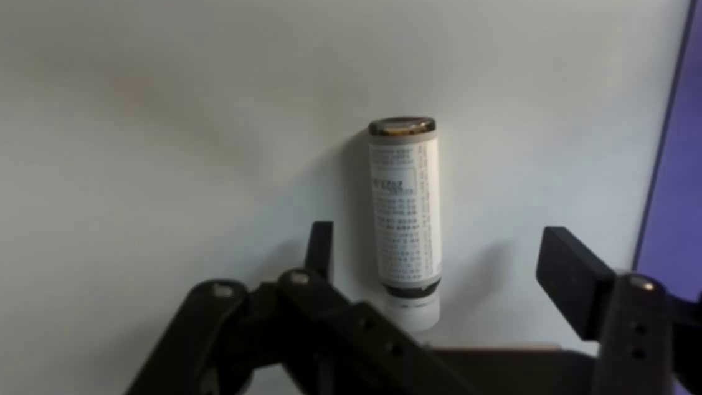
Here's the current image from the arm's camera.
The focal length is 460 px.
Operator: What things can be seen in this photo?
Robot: A cylindrical container with a printed label, a black gripper, a pale surface and a purple area are in view.
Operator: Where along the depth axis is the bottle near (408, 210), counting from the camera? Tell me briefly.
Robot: The bottle near (408, 210) is at a depth of 151 mm.
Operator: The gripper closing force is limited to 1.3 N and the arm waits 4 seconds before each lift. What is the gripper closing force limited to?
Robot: The gripper closing force is limited to 1.3 N.
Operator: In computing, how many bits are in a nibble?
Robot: Four bits
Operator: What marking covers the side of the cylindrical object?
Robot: Rows of small printed text
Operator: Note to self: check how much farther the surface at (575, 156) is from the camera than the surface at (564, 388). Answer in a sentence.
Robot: The depth gap between the surface at (564, 388) and the farther surface at (575, 156) is 86 mm.
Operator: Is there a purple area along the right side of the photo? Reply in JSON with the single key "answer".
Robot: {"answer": "yes"}
